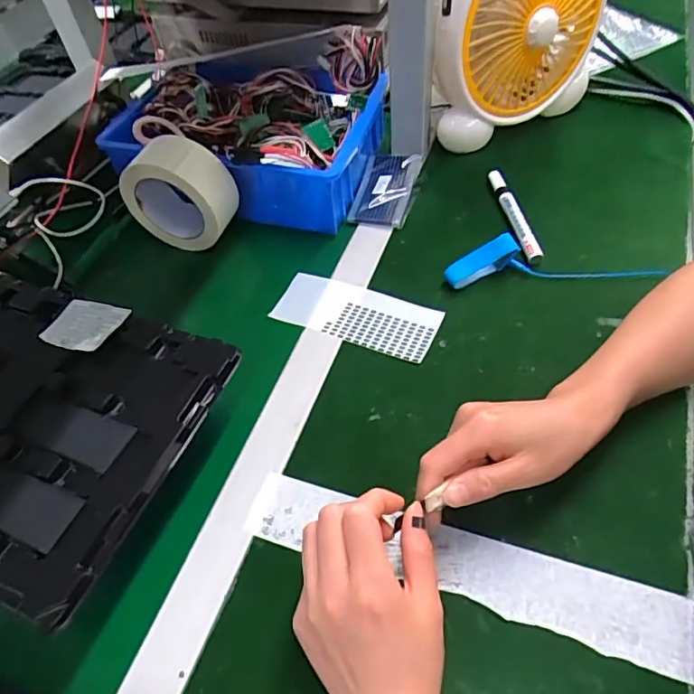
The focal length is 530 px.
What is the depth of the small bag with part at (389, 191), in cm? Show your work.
Edge pixels: (395, 155), (373, 225)
Actual size ≈ 8.5 cm
Size in pixels = sqrt((395 - 373)^2 + (225 - 155)^2) = 73 px
Depth = focal length * actual size / size in pixels = 530 * 8.5 / 73 = 61.7 cm
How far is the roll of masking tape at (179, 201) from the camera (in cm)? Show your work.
Edge pixels: (135, 156), (222, 234)
Actual size ≈ 12.5 cm
Size in pixels = sqrt((222 - 135)^2 + (234 - 156)^2) = 117 px
Depth = focal length * actual size / size in pixels = 530 * 12.5 / 117 = 56.6 cm
